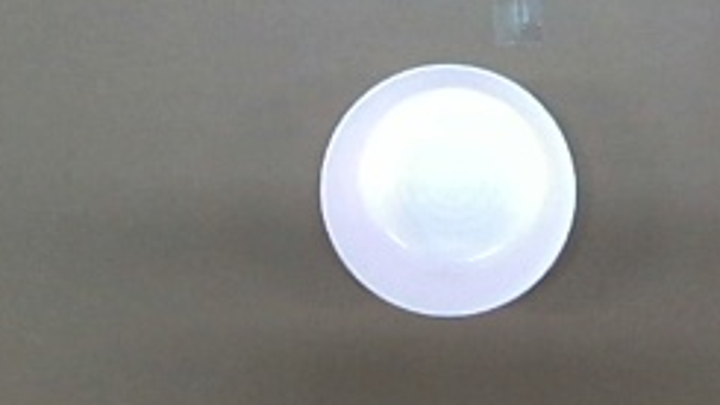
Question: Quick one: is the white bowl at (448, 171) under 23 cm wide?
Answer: yep

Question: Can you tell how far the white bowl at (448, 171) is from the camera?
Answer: 0.578 m, roughly.

